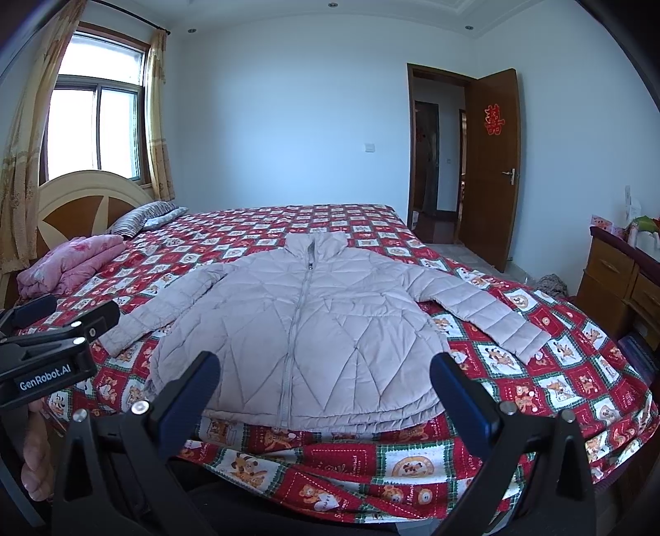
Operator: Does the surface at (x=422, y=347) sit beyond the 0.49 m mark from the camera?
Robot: no
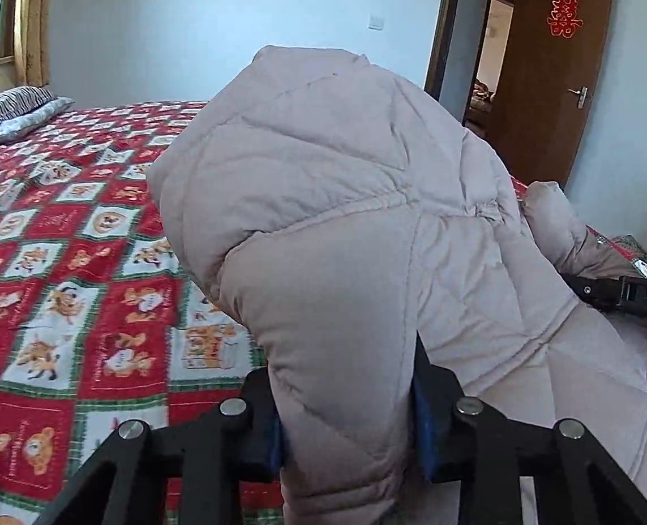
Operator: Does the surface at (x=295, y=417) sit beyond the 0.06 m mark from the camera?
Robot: yes
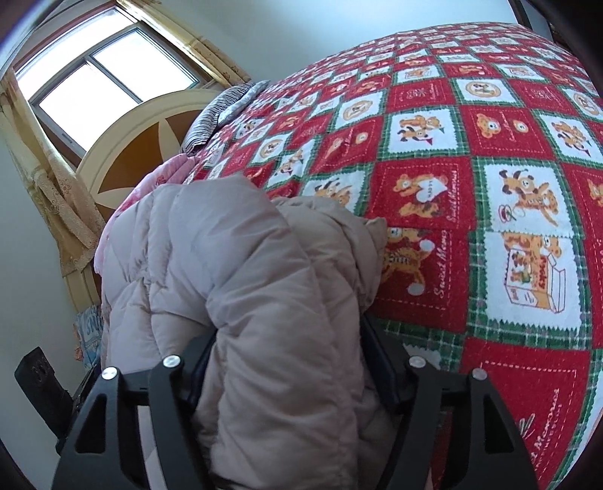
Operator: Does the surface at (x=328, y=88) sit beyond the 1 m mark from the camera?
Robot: no
